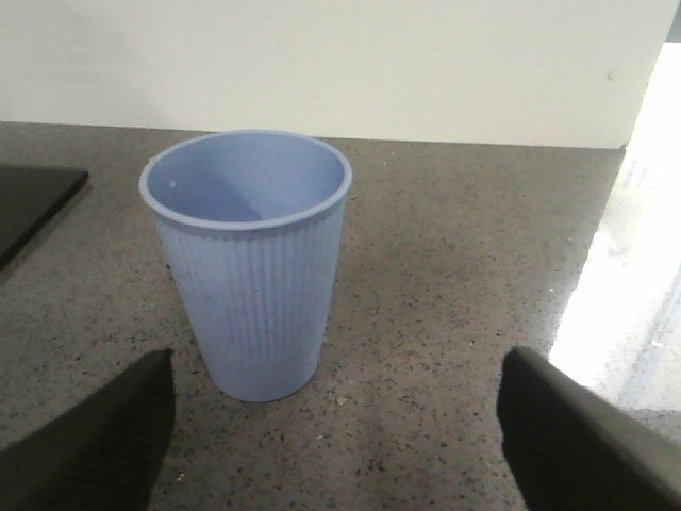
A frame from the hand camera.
- What's the distance to the point at <6, 451> from the camera position?
- roughly 2.8 inches
- Could you work out the distance between the point at <115, 318> and the point at <109, 468>?
- roughly 9.1 inches
- Which object, the point at <414, 481> or the point at <582, 47>, has more distance to the camera?
- the point at <582, 47>
